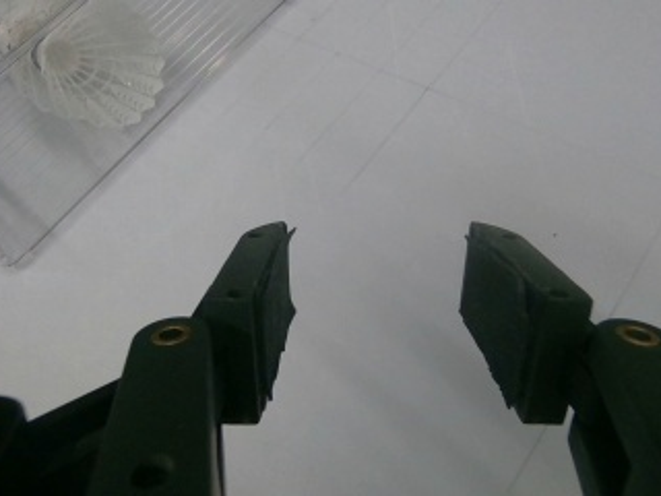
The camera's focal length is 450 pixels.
**What's the distance from my viewpoint to the spot at 616,383? Report lengths in cm. Just the number.**
6.1

**What's the distance from my viewpoint to the spot at 531,38? Report lengths in cm. Just the number.**
22.9

**What's the distance from my viewpoint to the spot at 178,364? Report lengths in cm. Just the number.**
6.6

**What's the distance from my viewpoint to the spot at 459,263? Report lengths in cm. Just the number.**
18.3

**What's the distance from my viewpoint to the spot at 558,149? Report lengths in cm. Just the number.**
19.6

